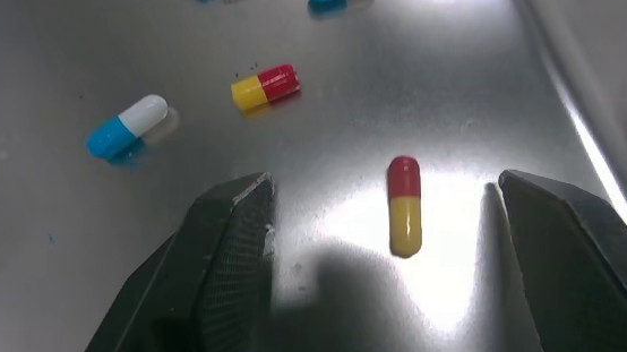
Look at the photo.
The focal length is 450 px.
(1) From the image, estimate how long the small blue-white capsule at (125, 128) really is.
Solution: approximately 2.1 cm
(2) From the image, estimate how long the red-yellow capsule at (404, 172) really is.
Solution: approximately 2.3 cm
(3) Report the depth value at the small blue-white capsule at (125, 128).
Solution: approximately 10.9 cm
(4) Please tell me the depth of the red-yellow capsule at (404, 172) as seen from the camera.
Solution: approximately 10.6 cm
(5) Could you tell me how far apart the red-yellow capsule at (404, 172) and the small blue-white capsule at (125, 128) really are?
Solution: approximately 6.9 cm
